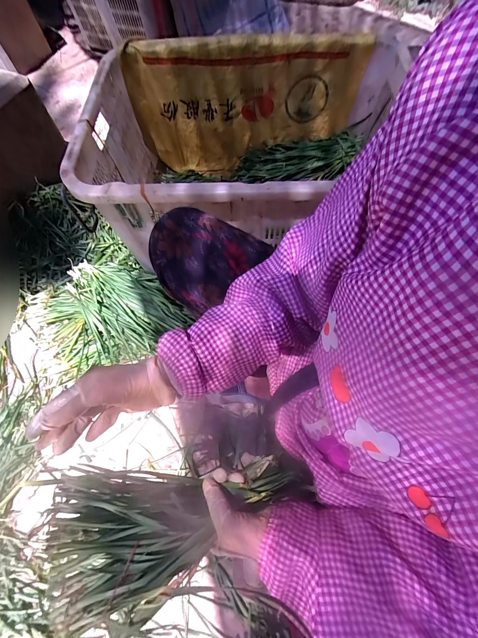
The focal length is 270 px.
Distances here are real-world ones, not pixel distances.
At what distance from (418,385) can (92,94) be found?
713 mm

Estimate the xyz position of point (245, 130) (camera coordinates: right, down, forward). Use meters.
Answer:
(0.021, -0.568, 0.820)

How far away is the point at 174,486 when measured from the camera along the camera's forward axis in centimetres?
32.7

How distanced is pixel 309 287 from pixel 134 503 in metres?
0.31

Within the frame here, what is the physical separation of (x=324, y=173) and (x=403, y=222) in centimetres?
70.5

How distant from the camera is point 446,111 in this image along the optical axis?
14.4 cm

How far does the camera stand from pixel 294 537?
28.8 cm

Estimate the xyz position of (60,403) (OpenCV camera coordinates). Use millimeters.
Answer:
(-196, 92, 298)

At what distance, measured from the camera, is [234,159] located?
2.850 feet

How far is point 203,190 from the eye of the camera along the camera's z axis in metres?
0.45

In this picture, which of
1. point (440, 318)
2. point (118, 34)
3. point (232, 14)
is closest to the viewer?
point (440, 318)

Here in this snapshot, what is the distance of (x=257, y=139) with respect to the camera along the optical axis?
2.743 ft

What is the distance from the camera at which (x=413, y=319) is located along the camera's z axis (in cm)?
14.9

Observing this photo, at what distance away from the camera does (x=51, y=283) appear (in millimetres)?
732

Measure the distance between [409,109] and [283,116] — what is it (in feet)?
2.53

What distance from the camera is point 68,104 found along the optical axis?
1.01m

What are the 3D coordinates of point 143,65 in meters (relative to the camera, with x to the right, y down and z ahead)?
(-0.212, -0.561, 0.602)

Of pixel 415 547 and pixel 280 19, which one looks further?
pixel 280 19

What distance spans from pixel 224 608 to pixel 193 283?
0.61m

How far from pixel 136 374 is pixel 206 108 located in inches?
30.61

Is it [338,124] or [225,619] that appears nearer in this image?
[225,619]

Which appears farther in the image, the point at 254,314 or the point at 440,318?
the point at 254,314

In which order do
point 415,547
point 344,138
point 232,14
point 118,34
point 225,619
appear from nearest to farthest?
point 415,547 < point 225,619 < point 344,138 < point 118,34 < point 232,14
